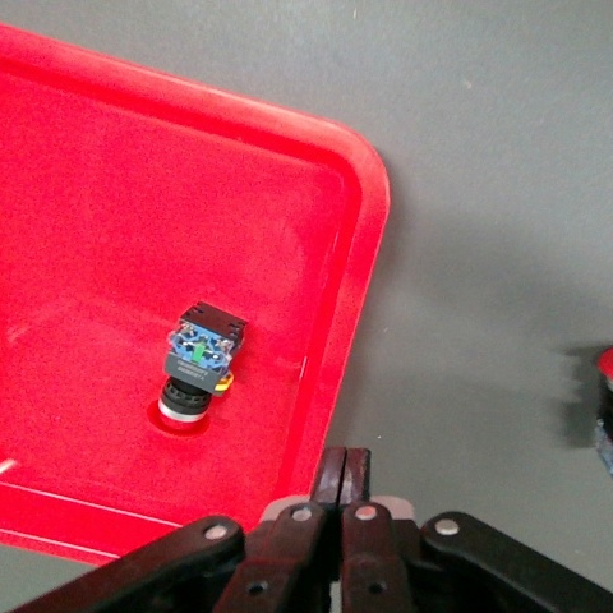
Which way is the red tray located at (x=120, y=193) from the gripper, left or right?
[A] right
[B] left
[B] left
if the hand moves 70mm straight ahead, does it still fall short of the red tray located at (x=120, y=193)
[A] No
[B] Yes
[B] Yes
Report the red tray located at (x=120, y=193)'s offset above or below the gripper's aim line in the tool frame.
[A] down: 120mm
[B] up: 120mm
[B] up: 120mm
